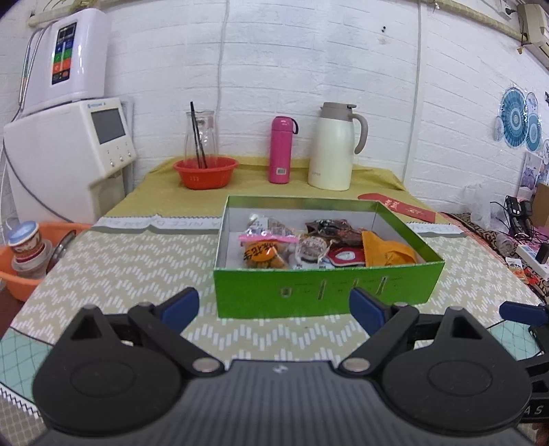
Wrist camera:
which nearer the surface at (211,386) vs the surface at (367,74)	surface at (211,386)
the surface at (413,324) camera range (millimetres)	82
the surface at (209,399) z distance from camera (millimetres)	46
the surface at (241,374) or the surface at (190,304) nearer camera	surface at (241,374)
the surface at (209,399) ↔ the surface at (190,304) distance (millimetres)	81
